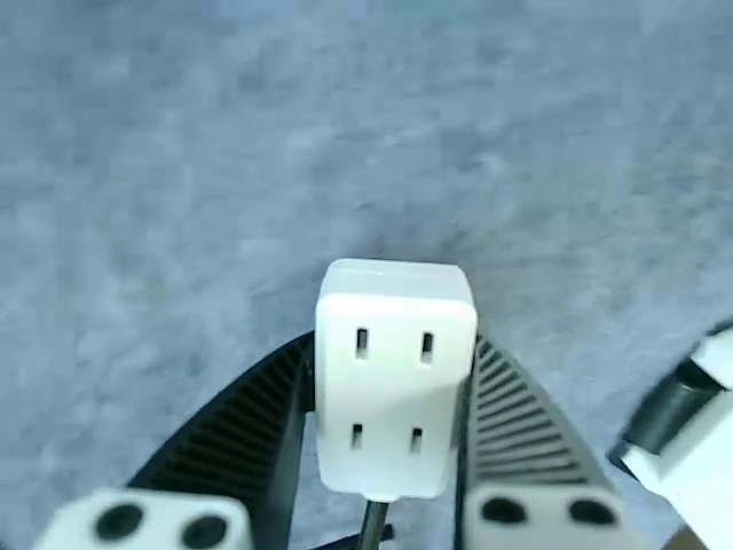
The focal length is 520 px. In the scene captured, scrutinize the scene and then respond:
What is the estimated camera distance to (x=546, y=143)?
0.118 metres

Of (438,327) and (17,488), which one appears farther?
(17,488)

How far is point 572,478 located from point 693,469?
122 millimetres

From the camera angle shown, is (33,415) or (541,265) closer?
(33,415)

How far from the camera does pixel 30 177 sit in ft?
0.294

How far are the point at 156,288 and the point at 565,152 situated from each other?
0.096 metres

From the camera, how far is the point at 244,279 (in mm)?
113

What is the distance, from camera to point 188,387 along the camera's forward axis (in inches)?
4.94

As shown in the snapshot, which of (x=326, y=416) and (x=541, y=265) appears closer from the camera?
(x=326, y=416)

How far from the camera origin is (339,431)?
0.115 meters

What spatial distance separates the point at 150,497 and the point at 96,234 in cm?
5.0

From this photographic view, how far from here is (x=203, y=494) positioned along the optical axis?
80 mm

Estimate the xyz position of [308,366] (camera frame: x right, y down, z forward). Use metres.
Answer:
(-0.013, 0.020, 0.117)

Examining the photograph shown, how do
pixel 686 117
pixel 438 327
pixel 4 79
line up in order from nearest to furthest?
1. pixel 4 79
2. pixel 438 327
3. pixel 686 117

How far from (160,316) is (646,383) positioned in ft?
0.543

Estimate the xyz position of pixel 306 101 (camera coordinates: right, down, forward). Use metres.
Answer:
(-0.011, -0.033, 0.096)

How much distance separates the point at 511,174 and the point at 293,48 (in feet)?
0.186

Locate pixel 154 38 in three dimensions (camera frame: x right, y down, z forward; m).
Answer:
(-0.034, -0.039, 0.084)

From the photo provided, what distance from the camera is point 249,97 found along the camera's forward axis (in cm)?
9.3

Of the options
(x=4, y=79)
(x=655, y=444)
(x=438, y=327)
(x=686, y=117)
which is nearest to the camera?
(x=4, y=79)

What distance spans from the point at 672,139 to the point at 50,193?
138 millimetres

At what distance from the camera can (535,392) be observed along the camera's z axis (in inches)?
4.00

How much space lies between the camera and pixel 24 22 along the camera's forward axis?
7.8 cm
